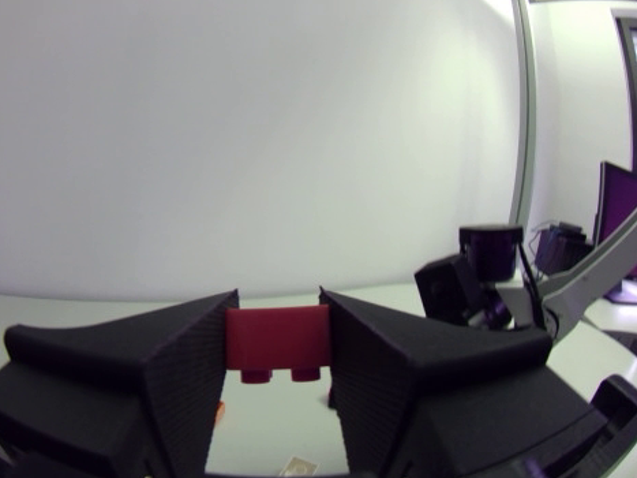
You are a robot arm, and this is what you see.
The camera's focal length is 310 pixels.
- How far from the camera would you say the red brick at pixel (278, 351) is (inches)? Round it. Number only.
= 3
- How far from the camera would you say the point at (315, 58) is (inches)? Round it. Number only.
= 26
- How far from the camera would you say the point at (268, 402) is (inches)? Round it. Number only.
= 15
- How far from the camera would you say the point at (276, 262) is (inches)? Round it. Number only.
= 29
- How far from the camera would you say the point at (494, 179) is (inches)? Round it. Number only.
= 45
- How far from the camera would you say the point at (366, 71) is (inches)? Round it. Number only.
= 29
